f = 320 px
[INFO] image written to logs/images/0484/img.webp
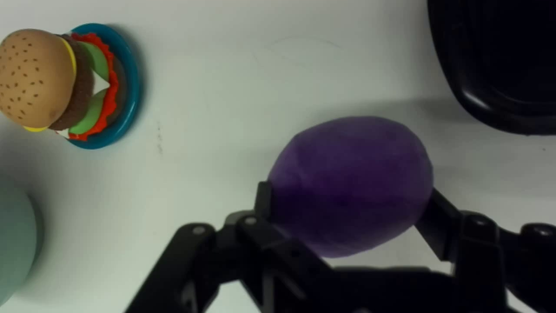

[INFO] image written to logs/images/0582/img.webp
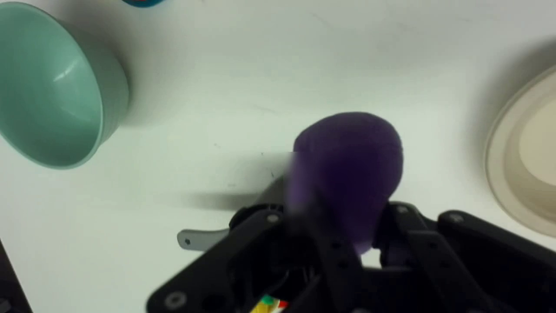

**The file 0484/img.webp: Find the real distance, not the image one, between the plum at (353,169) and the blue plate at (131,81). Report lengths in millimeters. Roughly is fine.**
186

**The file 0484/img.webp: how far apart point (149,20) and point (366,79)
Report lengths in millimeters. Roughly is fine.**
175

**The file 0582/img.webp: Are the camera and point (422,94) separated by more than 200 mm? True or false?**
True

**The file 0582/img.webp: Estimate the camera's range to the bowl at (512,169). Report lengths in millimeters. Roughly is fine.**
278

